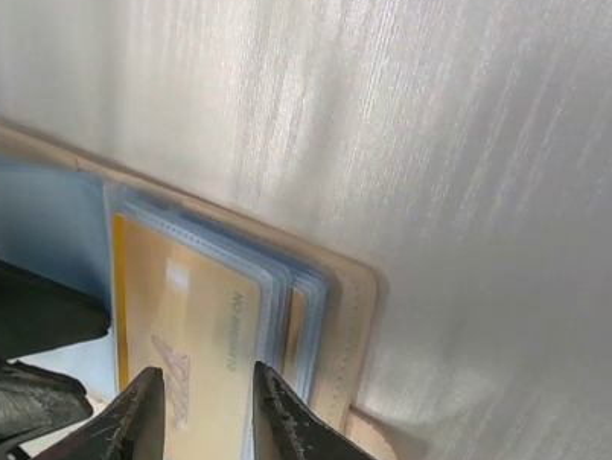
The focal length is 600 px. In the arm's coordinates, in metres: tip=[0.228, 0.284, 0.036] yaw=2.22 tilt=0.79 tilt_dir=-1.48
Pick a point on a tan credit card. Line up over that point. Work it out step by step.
Tan credit card: pixel (188, 309)
Where the gripper would land: (243, 356)
Offset right in the image ~ -0.020 m
Offset up in the image ~ 0.007 m
Image right, in the arm's axes = (cos(yaw), sin(yaw)) = (cos(2.22), sin(2.22)) = (-0.605, 0.797)
Image up, in the arm's axes = (-sin(yaw), cos(yaw)) = (-0.797, -0.605)
Move = offset right * image right + offset up * image up = -0.020 * (-0.605, 0.797) + 0.007 * (-0.797, -0.605) = (0.007, -0.020) m
Goal = tip + move = (0.228, 0.284) + (0.007, -0.020) = (0.235, 0.264) m
Length of the move = sqrt(0.007**2 + (-0.020)**2) = 0.021 m
Already lined up (within 0.02 m)? 0.021 >= 0.02, so no
